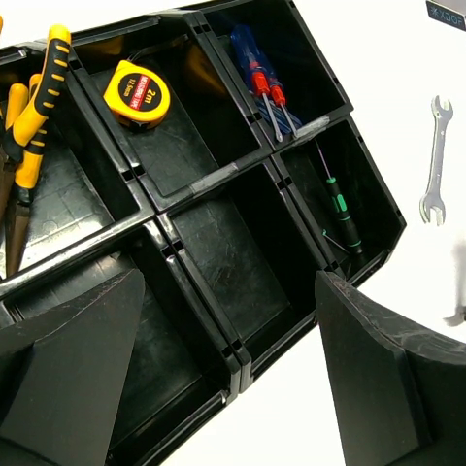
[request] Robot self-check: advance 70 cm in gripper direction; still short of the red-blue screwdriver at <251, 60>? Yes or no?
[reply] No.
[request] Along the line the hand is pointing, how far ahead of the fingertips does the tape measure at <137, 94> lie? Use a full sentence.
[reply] Along the tool axis, the tape measure at <137, 94> sits beyond the tool tip by 24 cm.
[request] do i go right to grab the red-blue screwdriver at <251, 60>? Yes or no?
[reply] Yes.
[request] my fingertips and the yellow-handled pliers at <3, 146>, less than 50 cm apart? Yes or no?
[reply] Yes.
